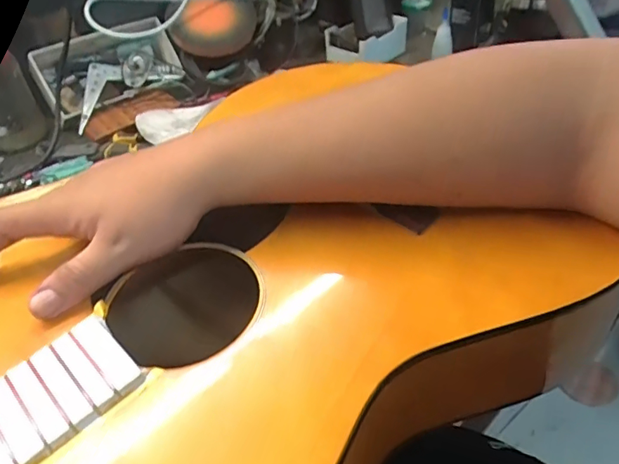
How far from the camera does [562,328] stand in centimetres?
29.1

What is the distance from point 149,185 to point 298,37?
51.7cm

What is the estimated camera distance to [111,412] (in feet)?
0.832

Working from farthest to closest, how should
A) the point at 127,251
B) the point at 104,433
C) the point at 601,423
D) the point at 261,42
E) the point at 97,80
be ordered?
the point at 601,423
the point at 261,42
the point at 97,80
the point at 127,251
the point at 104,433

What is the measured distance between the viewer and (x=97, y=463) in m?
0.235

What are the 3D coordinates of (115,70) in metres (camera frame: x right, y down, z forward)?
(-0.263, -0.219, 0.677)

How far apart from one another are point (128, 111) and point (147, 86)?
0.211 ft

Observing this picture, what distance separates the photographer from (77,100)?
0.669 metres

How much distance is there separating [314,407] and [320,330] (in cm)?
4.3

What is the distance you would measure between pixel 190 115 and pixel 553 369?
19.70 inches

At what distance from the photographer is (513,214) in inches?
12.58

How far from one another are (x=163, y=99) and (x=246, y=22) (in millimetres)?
186

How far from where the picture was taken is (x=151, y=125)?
0.597m

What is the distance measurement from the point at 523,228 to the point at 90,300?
27.3 cm

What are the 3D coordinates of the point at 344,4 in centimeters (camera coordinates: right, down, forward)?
(5.3, -34.7, 76.4)

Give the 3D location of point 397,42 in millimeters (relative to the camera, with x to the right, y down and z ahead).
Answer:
(133, -287, 760)

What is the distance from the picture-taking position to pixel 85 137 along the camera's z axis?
62.3cm

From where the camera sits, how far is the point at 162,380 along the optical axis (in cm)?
26.5

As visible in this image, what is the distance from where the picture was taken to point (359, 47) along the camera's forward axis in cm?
73.1

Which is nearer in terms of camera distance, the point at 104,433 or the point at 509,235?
the point at 104,433

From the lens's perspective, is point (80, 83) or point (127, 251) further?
point (80, 83)

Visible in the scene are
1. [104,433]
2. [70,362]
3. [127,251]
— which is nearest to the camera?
[104,433]
